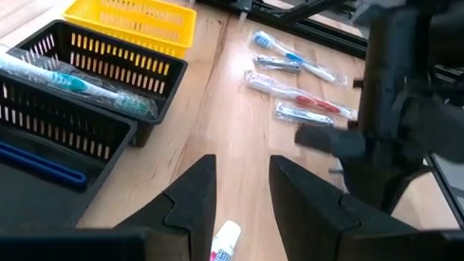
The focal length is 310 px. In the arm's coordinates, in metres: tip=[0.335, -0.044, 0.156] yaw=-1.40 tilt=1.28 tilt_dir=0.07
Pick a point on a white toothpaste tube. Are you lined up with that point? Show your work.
White toothpaste tube: at (222, 250)
Spot straight below the gripper: below the image
Error right in the image ≈ 0.036 m
Error up in the image ≈ 0.050 m
Image right, in the arm's axes = (cos(yaw), sin(yaw)) = (cos(-1.40), sin(-1.40)) = (0.170, -0.985)
Image up, in the arm's axes = (-sin(yaw), cos(yaw)) = (0.985, 0.170)
Move = error right × image right + error up × image up = 0.036 × (0.170, -0.985) + 0.050 × (0.985, 0.170) = (0.055, -0.027) m
Target = tip + move = (0.335, -0.044) + (0.055, -0.027) = (0.390, -0.071) m
Length of the move = √(0.055² + (-0.027)²) = 0.061 m
Lined up (within 0.02 m)? 0.061 ≥ 0.02, so no
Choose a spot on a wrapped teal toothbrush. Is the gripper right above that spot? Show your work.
Wrapped teal toothbrush: at (53, 77)
Spot straight below the gripper: below the image
Error right in the image ≈ -0.135 m
Error up in the image ≈ 0.171 m
Image right, in the arm's axes = (cos(yaw), sin(yaw)) = (cos(-1.40), sin(-1.40)) = (0.170, -0.985)
Image up, in the arm's axes = (-sin(yaw), cos(yaw)) = (0.985, 0.170)
Move = error right × image right + error up × image up = -0.135 × (0.170, -0.985) + 0.171 × (0.985, 0.170) = (0.145, 0.162) m
Target = tip + move = (0.335, -0.044) + (0.145, 0.162) = (0.480, 0.118) m
Length of the move = √(0.145² + 0.162²) = 0.217 m
Lined up (within 0.02 m)? 0.217 ≥ 0.02, so no
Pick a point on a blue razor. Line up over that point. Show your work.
Blue razor: at (1, 148)
Spot straight below the gripper: below the image
Error right in the image ≈ -0.155 m
Error up in the image ≈ 0.114 m
Image right, in the arm's axes = (cos(yaw), sin(yaw)) = (cos(-1.40), sin(-1.40)) = (0.170, -0.985)
Image up, in the arm's axes = (-sin(yaw), cos(yaw)) = (0.985, 0.170)
Move = error right × image right + error up × image up = -0.155 × (0.170, -0.985) + 0.114 × (0.985, 0.170) = (0.086, 0.172) m
Target = tip + move = (0.335, -0.044) + (0.086, 0.172) = (0.421, 0.128) m
Length of the move = √(0.086² + 0.172²) = 0.192 m
Lined up before the move (within 0.02 m)? 0.192 ≥ 0.02, so no
